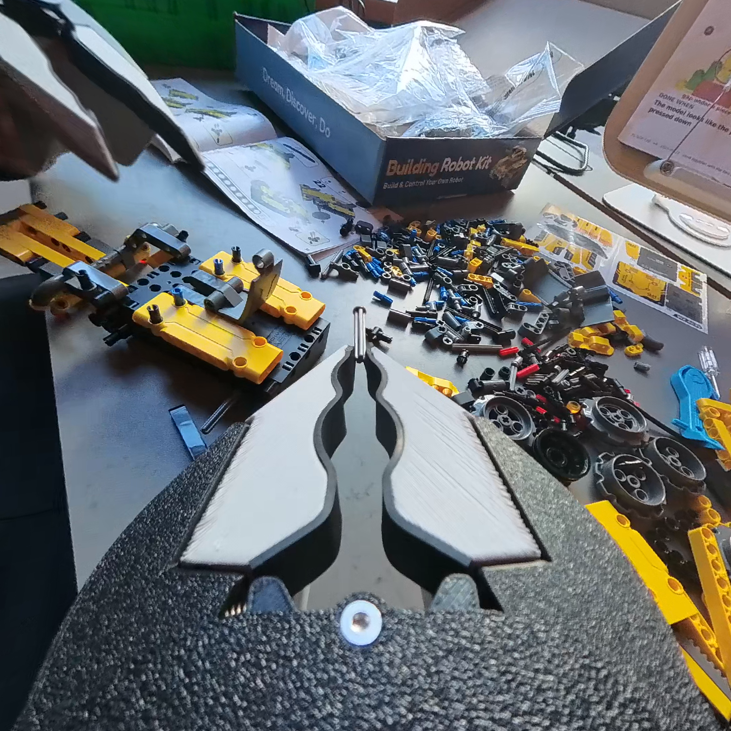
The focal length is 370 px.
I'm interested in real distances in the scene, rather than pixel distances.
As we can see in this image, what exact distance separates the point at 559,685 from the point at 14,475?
31.1 centimetres

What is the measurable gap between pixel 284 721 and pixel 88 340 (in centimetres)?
23.2

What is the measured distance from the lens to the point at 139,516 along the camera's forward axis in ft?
0.226

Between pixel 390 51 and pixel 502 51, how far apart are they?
25.6cm

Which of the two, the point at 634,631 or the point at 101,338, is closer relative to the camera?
the point at 634,631

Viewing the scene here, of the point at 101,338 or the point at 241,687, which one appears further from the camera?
the point at 101,338

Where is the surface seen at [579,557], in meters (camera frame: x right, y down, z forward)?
(0.038, 0.034, 0.062)

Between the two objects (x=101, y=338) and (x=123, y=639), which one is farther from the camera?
(x=101, y=338)

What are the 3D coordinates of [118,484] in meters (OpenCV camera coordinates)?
(-0.112, 0.055, 0.162)

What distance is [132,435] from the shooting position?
0.179 m

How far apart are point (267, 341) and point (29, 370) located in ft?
0.705

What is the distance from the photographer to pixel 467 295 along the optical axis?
303 mm

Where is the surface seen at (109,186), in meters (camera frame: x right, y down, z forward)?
(-0.211, -0.145, 0.311)

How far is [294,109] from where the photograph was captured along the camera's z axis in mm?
413

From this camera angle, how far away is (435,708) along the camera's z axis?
0.134 ft

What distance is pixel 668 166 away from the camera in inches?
15.10

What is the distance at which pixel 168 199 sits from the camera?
0.316 metres

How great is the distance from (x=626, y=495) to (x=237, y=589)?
0.212 metres

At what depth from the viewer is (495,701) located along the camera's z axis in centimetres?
4.2

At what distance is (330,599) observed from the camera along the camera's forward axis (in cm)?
14.7

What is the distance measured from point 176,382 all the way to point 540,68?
423mm
